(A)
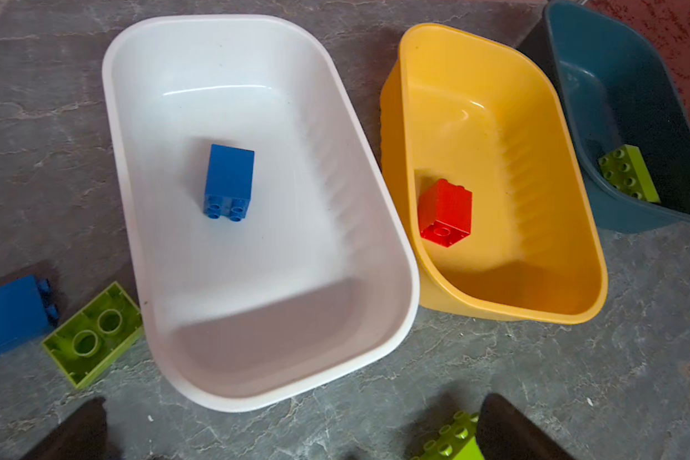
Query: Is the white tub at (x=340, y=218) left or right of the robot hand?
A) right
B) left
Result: A) right
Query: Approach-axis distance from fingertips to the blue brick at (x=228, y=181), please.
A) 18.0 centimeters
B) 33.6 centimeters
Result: A) 18.0 centimeters
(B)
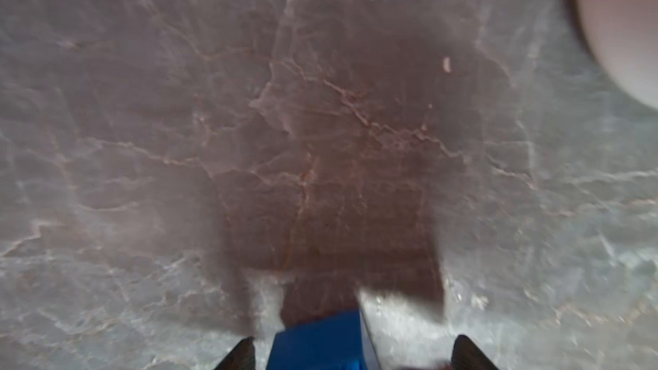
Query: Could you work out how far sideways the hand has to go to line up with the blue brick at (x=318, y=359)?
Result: 1.0 centimeters to the left
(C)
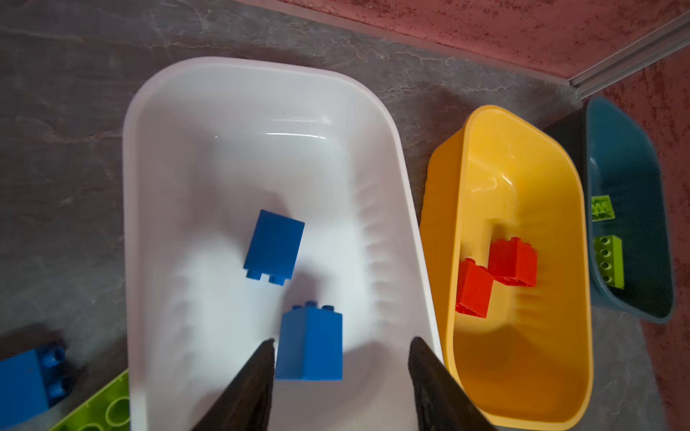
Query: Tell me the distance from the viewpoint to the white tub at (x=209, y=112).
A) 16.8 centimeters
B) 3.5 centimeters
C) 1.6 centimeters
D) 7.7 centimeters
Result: A) 16.8 centimeters
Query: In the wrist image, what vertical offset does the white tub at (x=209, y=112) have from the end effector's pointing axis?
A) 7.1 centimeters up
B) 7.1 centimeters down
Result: A) 7.1 centimeters up
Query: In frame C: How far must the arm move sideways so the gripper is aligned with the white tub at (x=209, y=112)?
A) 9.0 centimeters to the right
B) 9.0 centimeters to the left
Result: B) 9.0 centimeters to the left
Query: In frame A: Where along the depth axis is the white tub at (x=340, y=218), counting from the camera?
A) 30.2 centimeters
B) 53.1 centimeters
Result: A) 30.2 centimeters
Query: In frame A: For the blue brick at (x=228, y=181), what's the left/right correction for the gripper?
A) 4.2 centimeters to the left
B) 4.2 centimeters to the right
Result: A) 4.2 centimeters to the left
